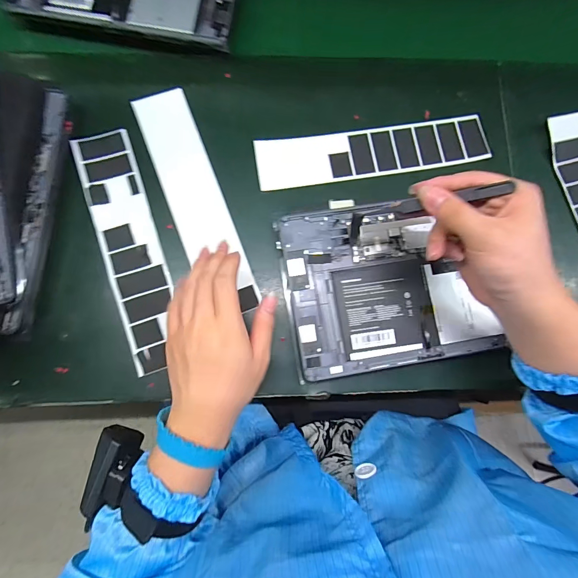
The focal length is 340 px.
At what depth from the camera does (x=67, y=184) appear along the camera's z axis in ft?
1.198

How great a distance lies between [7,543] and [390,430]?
45.37 inches

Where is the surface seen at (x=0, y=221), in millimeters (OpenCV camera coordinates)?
(-263, -62, 313)

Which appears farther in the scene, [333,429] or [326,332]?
[333,429]

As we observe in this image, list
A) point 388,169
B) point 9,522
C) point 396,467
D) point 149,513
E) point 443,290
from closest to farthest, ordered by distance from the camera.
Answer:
point 149,513 → point 396,467 → point 443,290 → point 388,169 → point 9,522

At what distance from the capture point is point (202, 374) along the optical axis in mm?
273

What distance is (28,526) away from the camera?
3.046ft

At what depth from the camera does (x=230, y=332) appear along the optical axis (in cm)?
27.6

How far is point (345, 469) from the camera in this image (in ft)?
1.076

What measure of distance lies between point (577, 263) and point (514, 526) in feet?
1.044

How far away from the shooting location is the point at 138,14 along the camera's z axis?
0.390 m

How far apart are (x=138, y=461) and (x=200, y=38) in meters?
0.443

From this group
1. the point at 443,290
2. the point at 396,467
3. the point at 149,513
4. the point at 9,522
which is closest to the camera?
the point at 149,513

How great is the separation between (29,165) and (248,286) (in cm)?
24.8

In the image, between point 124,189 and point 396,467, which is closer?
point 396,467

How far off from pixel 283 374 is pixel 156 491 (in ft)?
0.496

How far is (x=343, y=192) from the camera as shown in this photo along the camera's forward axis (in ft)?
1.279

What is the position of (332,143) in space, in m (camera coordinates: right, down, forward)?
(0.050, -0.168, 0.395)

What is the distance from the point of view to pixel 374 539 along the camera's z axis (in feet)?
0.721

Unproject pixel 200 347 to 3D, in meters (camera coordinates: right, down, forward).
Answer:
(-0.070, 0.047, 0.275)

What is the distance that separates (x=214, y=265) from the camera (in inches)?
11.74

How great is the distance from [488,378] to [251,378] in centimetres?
25.1

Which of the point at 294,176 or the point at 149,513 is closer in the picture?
the point at 149,513
